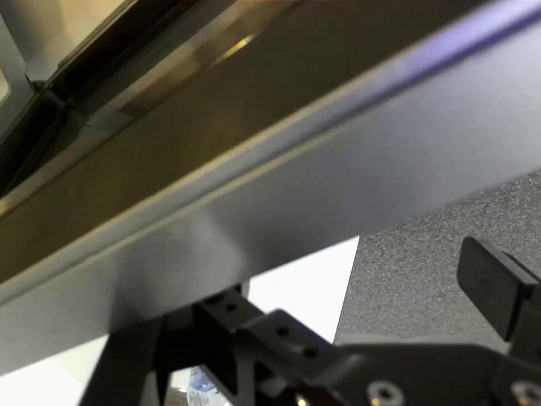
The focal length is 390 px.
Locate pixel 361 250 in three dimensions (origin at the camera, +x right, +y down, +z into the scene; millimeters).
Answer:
(506, 265, 2136)

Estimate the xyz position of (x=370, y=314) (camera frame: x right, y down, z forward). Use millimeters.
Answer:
(681, 761, 2613)

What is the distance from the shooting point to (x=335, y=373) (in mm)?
77

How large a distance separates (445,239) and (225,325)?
213.4 cm

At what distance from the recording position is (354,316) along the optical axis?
265.0 cm

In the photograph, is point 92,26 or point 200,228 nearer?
point 200,228

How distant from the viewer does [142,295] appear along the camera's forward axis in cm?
9.0

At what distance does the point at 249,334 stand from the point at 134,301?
28 mm

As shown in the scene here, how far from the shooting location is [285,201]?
0.072m

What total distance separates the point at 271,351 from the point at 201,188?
0.129ft

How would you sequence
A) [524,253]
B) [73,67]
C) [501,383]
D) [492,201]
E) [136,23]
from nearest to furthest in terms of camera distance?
1. [501,383]
2. [136,23]
3. [73,67]
4. [492,201]
5. [524,253]

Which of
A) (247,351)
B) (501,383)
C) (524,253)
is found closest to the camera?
(501,383)

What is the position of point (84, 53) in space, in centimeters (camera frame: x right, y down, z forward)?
(-13.9, -11.2, 29.2)

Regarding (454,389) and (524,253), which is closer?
(454,389)

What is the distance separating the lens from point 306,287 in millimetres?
566

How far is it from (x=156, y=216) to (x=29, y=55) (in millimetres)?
308

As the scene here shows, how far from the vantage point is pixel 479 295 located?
0.478 feet

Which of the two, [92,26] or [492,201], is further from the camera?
[492,201]

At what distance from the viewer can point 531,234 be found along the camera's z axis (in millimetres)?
1934

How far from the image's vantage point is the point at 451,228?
76.79 inches

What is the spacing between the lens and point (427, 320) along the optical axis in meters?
2.574

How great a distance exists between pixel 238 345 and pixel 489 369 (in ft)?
0.183
